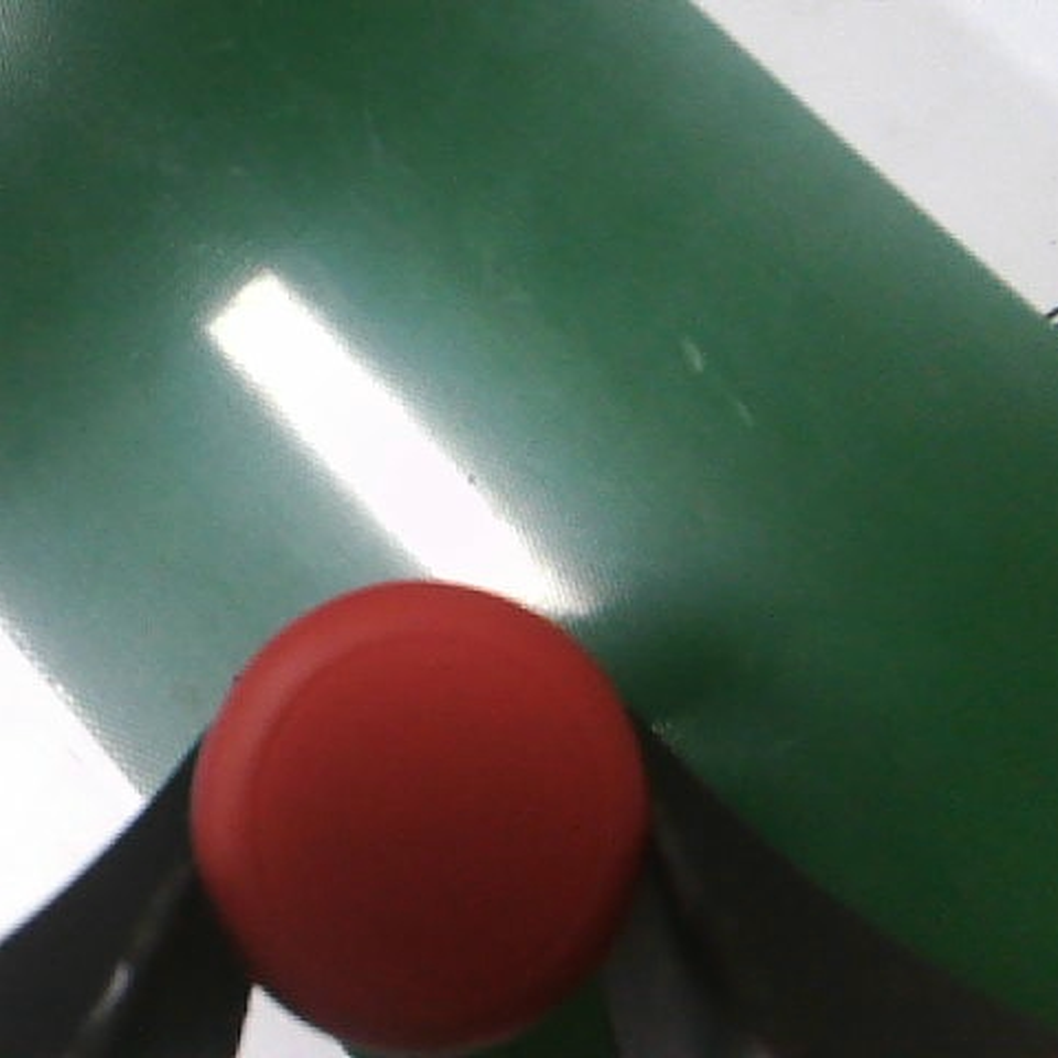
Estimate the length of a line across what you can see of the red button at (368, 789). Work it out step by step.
True size ≈ 3.6 cm
Opposite edges: (223, 711), (617, 923)
Size in pixels = sqrt((617 - 223)^2 + (923 - 711)^2) = 447 px
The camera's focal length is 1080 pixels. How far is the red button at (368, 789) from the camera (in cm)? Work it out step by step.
Depth = focal length * true size / size in pixels = 1080 * 3.6 / 447 = 8.7 cm
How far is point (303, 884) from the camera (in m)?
0.084
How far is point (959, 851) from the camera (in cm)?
15.2
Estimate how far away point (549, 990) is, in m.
0.084
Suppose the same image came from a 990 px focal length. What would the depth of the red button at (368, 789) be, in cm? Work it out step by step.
Depth = focal length * true size / size in pixels = 990 * 3.6 / 447 = 8.0 cm
